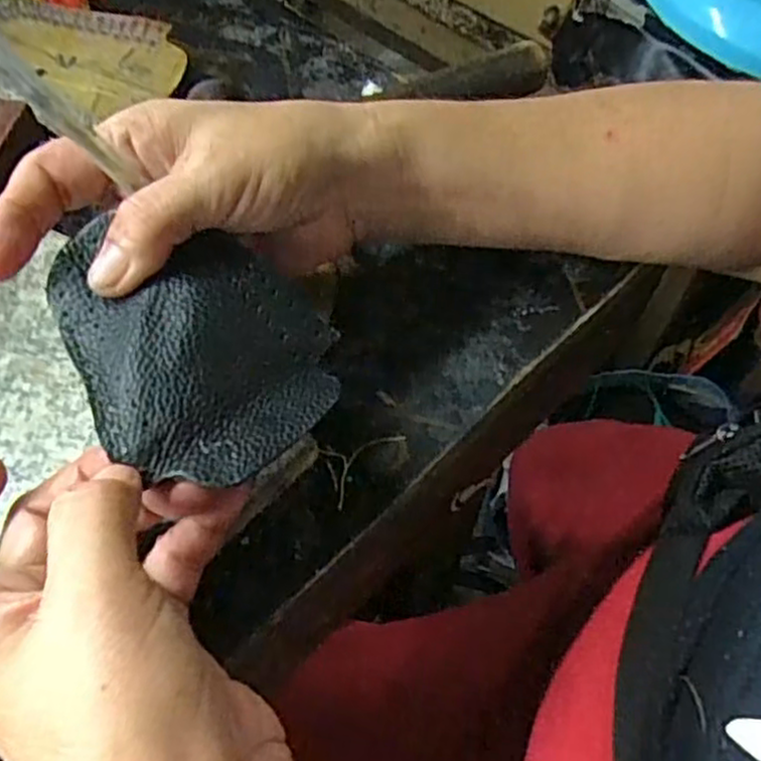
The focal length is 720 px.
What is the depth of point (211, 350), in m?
0.230
